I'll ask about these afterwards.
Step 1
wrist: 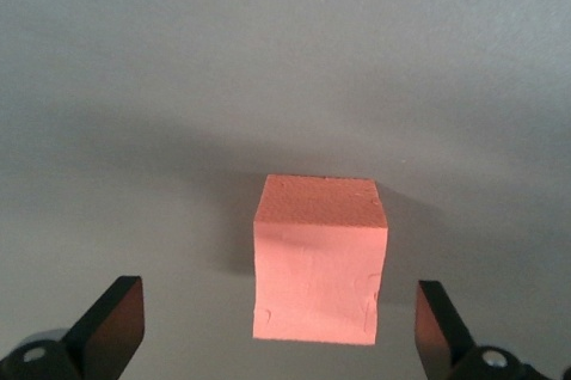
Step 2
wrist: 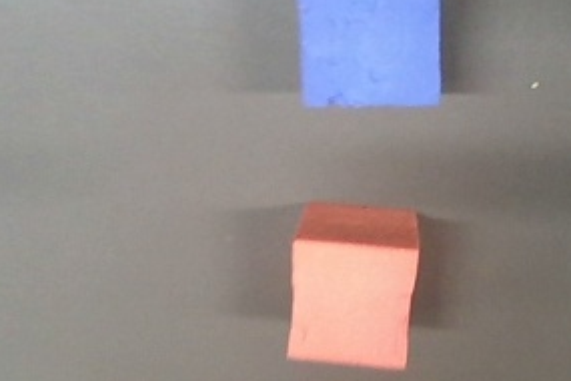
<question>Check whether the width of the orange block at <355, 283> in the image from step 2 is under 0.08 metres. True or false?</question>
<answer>true</answer>
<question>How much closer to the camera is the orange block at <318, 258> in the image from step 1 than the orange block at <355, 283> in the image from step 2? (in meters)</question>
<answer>0.162</answer>
